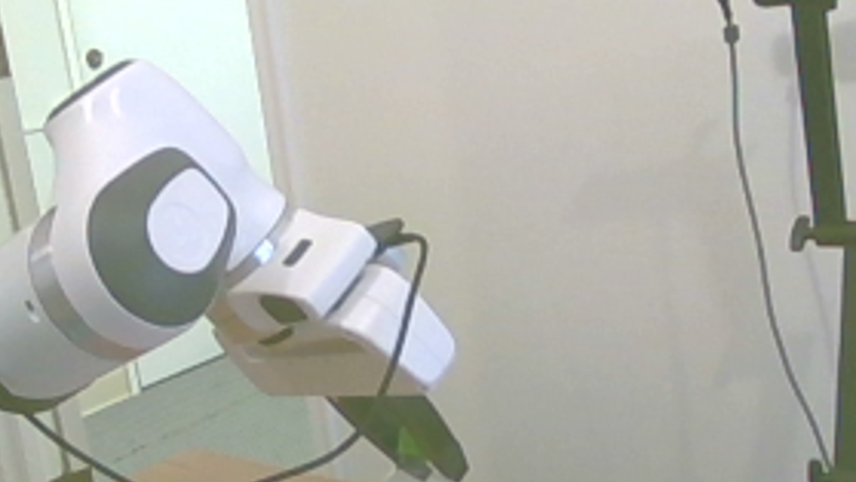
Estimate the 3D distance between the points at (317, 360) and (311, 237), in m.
0.09
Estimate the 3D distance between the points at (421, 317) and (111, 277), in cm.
18.9
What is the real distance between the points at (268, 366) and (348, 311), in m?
0.15
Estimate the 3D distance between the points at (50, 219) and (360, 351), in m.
0.20
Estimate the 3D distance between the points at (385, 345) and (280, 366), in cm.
13.8
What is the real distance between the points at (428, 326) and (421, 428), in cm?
10.5
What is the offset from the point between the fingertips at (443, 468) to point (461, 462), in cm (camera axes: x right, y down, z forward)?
1.1, -0.6, -1.7
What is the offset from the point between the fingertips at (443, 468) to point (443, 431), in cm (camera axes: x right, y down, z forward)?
-0.2, -2.8, -3.0
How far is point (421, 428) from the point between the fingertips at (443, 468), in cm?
5.7
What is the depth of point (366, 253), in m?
0.70
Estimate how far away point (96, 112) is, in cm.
67.0
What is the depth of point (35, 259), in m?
0.64
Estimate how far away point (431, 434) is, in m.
0.80
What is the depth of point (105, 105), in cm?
67.1
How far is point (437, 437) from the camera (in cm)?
80.2
